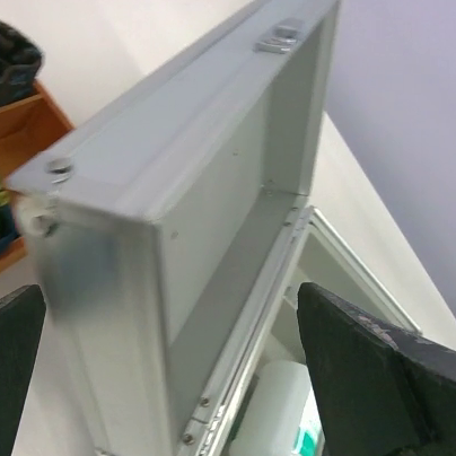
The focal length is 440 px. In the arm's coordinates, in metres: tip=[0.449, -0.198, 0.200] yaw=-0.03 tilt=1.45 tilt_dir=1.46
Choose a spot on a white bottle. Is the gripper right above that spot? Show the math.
White bottle: pixel (272, 452)
Going straight down, the gripper lands at: (14, 391)
Offset right in the image ~ 0.116 m
Offset up in the image ~ -0.038 m
Image right, in the arm's axes = (cos(yaw), sin(yaw)) = (cos(-0.03), sin(-0.03)) = (1.000, -0.030)
Image up, in the arm's axes = (-sin(yaw), cos(yaw)) = (0.030, 1.000)
Move = offset right * image right + offset up * image up = 0.116 * (1.000, -0.030) + (-0.038) * (0.030, 1.000) = (0.115, -0.041) m
Goal = tip + move = (0.449, -0.198) + (0.115, -0.041) = (0.564, -0.239) m
Distance to move = sqrt(0.115**2 + (-0.041)**2) = 0.122 m
Lined up (within 0.02 m)? 0.122 >= 0.02, so no
